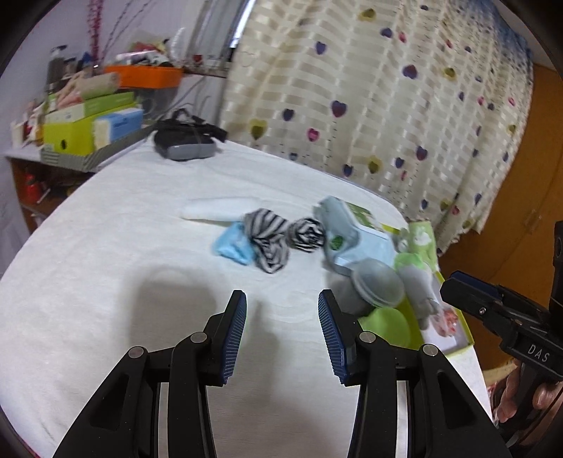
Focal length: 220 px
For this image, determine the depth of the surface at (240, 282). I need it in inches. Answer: Roughly 9.3 in from the viewpoint.
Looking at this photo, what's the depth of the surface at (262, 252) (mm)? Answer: It's roughly 244 mm from the lens.
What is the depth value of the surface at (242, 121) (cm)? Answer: Maybe 61.3 cm.
